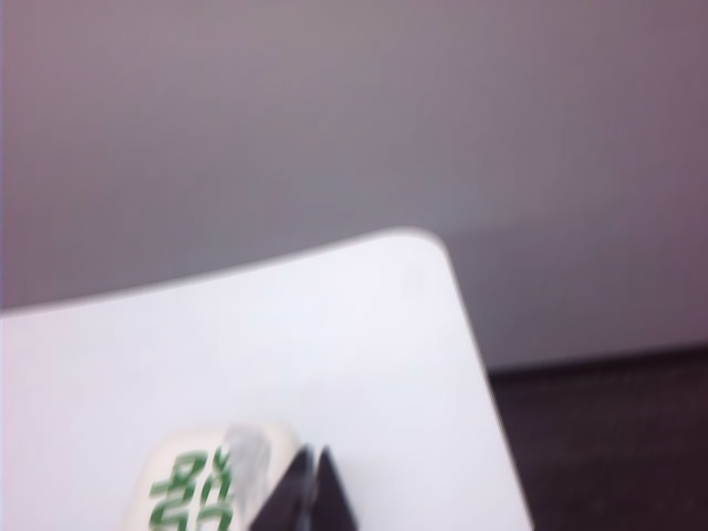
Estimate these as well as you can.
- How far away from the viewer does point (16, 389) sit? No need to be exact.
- 0.41m
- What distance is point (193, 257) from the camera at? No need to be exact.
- 0.86m
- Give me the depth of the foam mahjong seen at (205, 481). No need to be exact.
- 0.31m
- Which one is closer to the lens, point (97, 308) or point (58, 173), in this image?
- point (97, 308)
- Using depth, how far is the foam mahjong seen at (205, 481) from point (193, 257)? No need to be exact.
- 0.60m
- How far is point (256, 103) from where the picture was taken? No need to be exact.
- 0.68m
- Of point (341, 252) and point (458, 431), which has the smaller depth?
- point (458, 431)
